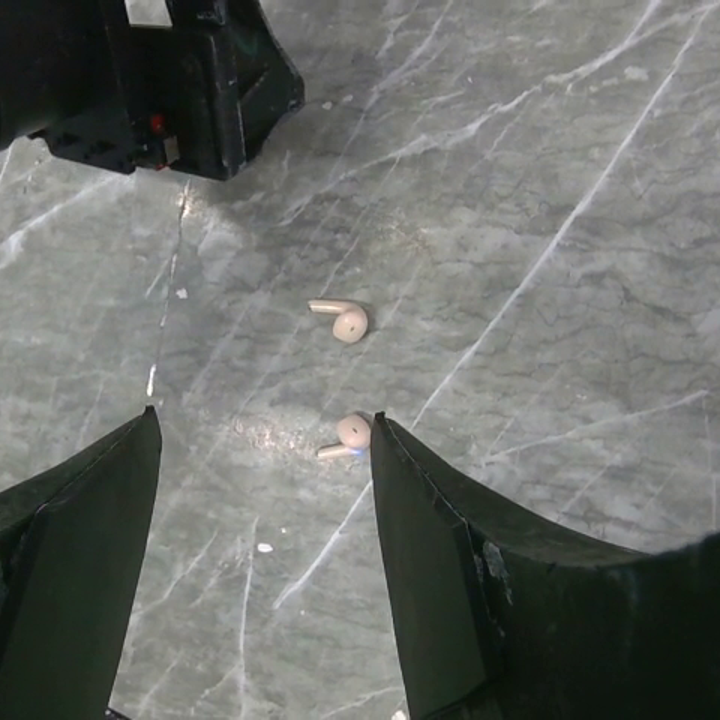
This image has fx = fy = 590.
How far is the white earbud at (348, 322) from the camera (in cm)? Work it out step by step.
True size ≈ 2.4 cm
Endpoints: (329, 300), (361, 336)
Size in the image = √((361 - 329)² + (336 - 300)²) = 48 px
Depth = focal length × true size / size in the image = 590 × 2.4 / 48 = 29.5 cm
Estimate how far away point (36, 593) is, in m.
0.077
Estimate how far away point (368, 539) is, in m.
0.292
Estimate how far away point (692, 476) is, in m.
0.242
